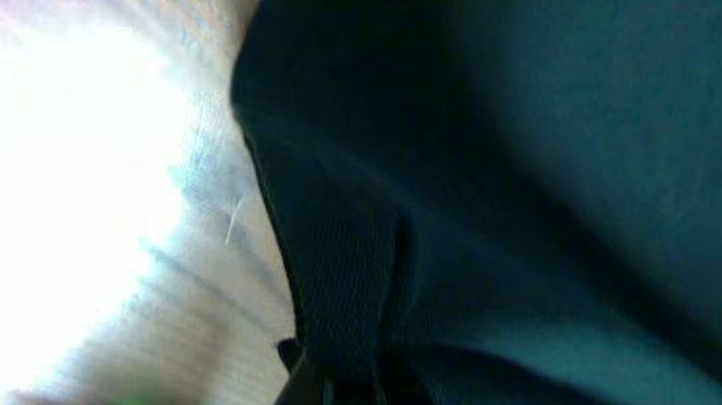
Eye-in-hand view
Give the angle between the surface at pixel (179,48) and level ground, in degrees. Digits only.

0

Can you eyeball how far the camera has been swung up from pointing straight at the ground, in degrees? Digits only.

29

